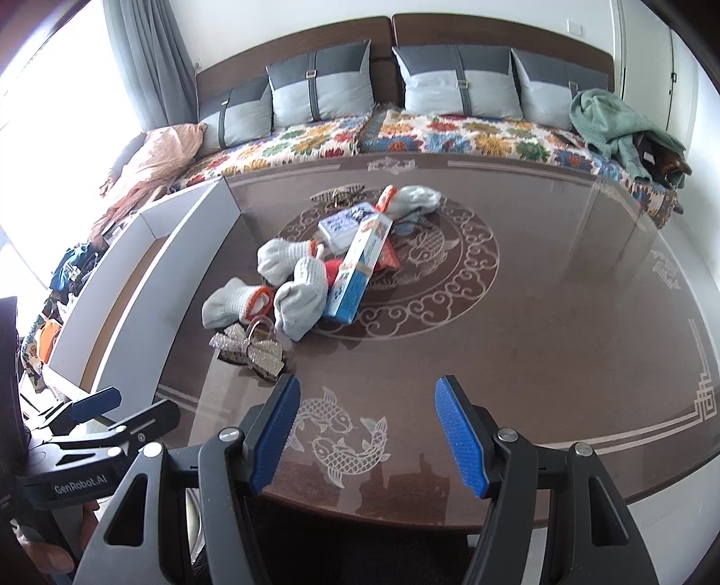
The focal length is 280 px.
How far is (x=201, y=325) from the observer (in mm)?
374

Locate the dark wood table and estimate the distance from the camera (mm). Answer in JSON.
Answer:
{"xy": [563, 315], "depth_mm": 288}

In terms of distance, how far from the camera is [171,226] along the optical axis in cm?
56.0

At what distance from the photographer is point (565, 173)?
0.496 metres

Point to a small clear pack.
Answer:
(344,223)

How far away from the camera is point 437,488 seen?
0.210 metres

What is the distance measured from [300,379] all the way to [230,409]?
0.098 metres

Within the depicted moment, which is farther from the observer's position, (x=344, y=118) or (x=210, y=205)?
(x=344, y=118)

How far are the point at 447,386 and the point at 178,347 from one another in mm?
406

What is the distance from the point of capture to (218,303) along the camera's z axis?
1.108 feet

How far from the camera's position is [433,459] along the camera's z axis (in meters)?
0.228

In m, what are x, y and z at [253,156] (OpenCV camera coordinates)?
(-0.491, -0.672, 1.012)

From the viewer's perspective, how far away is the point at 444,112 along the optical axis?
3.239 feet

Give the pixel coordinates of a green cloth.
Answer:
(621, 122)

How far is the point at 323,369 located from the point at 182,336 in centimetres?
25.0

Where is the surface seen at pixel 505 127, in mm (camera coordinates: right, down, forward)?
(599, -776, 879)

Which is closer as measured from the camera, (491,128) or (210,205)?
(210,205)

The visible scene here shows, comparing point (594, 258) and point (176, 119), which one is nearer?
point (594, 258)

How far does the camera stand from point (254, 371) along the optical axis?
30.5 centimetres

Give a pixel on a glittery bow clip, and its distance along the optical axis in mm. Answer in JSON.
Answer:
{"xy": [250, 349], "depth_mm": 273}

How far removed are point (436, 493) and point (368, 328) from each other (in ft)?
0.652
